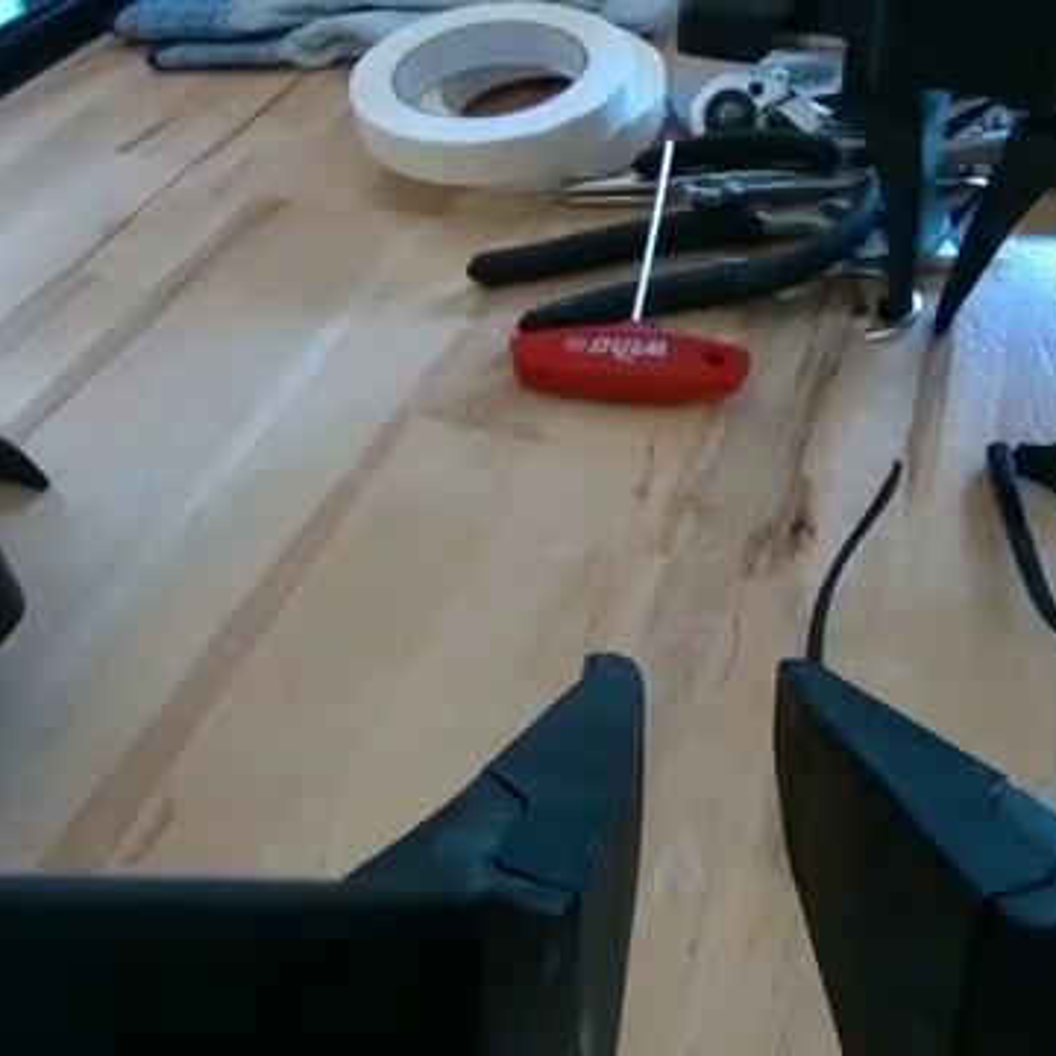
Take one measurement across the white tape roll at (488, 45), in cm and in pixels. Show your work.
Physical size ~ 12.8 cm
Opposite edges: (350, 96), (664, 96)
Size in pixels = 664 - 350 = 314 px
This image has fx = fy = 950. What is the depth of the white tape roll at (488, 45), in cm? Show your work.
Distance = focal length * physical size / size in pixels = 950 * 12.8 / 314 = 38.7 cm
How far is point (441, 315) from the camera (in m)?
0.344
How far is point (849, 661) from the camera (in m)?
0.241
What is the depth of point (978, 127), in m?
0.370
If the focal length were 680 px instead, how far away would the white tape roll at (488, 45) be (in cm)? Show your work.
Distance = focal length * physical size / size in pixels = 680 * 12.8 / 314 = 27.7 cm
